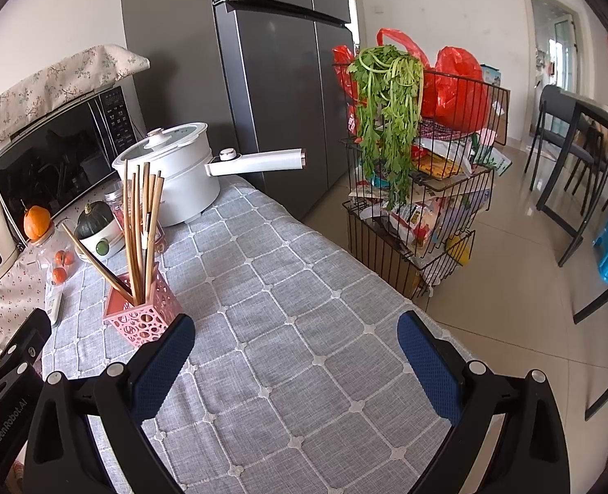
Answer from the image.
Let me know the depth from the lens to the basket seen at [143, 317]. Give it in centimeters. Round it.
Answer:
24
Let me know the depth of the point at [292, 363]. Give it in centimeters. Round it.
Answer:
27
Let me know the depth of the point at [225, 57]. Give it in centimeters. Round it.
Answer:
48
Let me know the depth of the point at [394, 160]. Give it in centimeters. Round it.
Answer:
37
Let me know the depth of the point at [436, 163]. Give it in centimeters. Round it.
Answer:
39
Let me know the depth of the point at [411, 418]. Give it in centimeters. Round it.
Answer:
20
